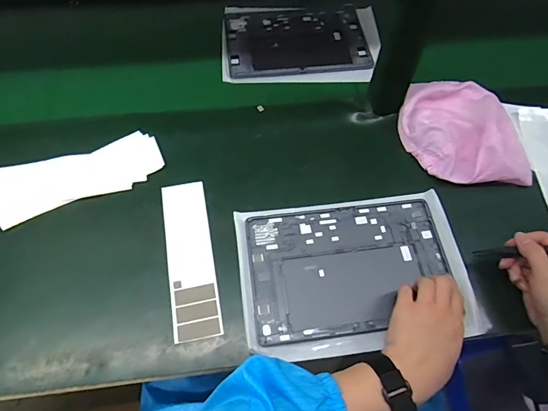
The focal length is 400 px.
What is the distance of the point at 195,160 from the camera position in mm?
590

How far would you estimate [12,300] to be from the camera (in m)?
0.498

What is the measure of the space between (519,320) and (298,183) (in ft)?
1.108

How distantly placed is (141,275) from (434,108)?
1.641 feet

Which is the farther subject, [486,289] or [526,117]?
[526,117]

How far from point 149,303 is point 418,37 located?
1.574 ft

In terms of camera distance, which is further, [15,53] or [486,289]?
[15,53]

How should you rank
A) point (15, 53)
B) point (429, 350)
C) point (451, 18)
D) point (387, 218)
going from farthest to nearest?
1. point (451, 18)
2. point (15, 53)
3. point (387, 218)
4. point (429, 350)

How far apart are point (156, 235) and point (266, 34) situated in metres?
0.452

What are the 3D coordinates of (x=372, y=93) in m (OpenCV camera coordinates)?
(0.156, -0.177, 0.622)

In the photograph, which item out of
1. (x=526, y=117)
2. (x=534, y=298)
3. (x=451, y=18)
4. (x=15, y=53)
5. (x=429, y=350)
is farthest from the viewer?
(x=451, y=18)

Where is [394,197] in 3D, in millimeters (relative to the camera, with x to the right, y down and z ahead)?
(176, -12, 569)

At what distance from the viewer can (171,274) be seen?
1.671 feet

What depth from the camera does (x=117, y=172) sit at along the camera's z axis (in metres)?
0.577

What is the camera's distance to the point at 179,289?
0.501 m

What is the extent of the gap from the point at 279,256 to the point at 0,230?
369 mm

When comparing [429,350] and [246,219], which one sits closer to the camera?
[429,350]

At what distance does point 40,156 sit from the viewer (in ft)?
1.942

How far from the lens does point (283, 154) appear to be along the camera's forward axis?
2.027 feet

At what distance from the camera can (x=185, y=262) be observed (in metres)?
0.518

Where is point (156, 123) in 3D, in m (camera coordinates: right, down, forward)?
(-0.182, -0.127, 0.623)

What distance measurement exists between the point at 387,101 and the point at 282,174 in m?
0.204

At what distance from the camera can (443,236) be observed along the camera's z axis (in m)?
0.530
